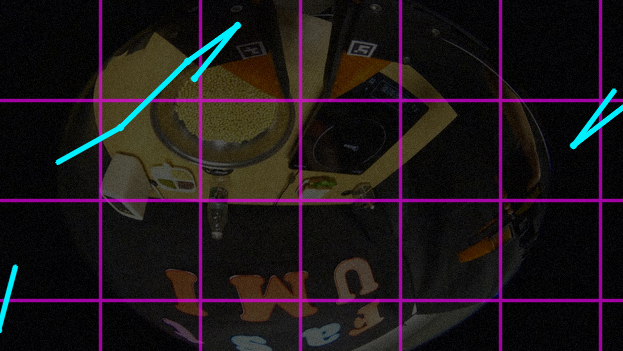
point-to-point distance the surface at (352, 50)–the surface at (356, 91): 19.9 centimeters
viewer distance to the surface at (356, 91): 23.1 centimeters
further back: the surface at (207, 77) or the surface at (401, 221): the surface at (401, 221)
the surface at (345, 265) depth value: 65.6 centimeters
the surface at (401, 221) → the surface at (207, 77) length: 106.3 centimeters
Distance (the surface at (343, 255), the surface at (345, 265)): 6.1 centimeters
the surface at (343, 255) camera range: 69.6 centimeters
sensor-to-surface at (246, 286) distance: 46.1 centimeters
